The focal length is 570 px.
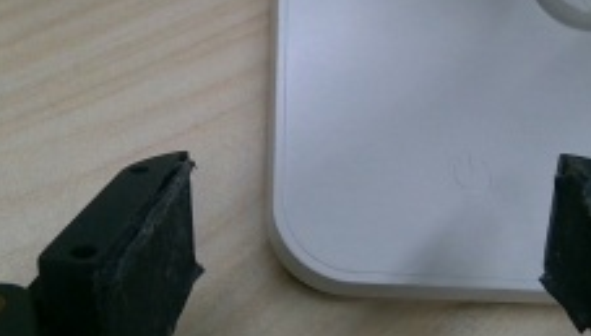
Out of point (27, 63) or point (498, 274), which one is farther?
point (27, 63)

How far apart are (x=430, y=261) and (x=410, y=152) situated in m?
0.02

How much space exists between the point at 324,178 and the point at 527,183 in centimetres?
4.0

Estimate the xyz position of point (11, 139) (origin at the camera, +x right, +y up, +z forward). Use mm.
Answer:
(-62, 6, 126)

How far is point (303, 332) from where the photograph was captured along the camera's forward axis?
0.11m

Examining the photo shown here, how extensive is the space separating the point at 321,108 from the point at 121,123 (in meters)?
0.05

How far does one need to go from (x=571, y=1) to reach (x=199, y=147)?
10.4cm

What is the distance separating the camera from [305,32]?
12.0cm

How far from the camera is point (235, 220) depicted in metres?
0.12

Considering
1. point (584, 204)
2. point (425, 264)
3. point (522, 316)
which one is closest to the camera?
point (584, 204)

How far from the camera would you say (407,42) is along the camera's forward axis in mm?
126

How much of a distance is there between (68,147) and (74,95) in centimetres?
1.5

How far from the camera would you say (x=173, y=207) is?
0.08m

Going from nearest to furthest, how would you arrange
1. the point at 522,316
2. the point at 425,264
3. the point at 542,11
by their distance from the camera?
1. the point at 425,264
2. the point at 522,316
3. the point at 542,11

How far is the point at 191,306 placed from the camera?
11.3cm

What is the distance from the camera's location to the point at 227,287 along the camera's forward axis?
0.381 ft

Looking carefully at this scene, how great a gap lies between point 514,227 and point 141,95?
0.294ft

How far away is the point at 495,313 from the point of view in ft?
0.40

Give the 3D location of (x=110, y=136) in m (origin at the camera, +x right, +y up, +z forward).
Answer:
(-0.042, 0.007, 0.130)

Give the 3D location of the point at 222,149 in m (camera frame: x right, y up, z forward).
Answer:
(-0.017, 0.004, 0.133)

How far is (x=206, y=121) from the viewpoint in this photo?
13.7 cm

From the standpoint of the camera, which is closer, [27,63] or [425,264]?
[425,264]
